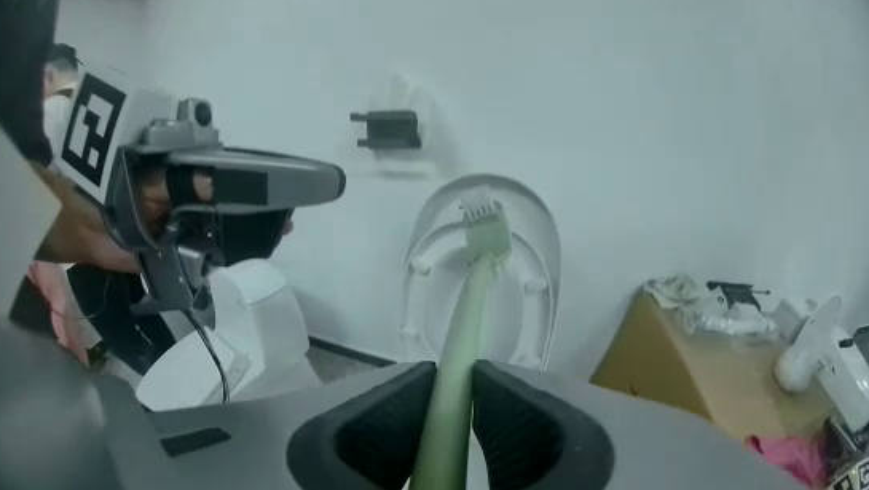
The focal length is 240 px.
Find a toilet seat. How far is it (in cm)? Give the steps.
Pixel: (519, 316)
Opposite edges: (405, 264), (559, 274)
Span in the image = √((559 − 405)² + (274 − 264)²) = 154 px
Real span ≈ 36.0 cm
Depth = focal length × real span ÷ span in the image = 240 × 36.0 ÷ 154 = 56.1 cm
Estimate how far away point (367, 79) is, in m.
0.63
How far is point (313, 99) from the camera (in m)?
0.68
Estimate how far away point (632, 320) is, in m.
0.73
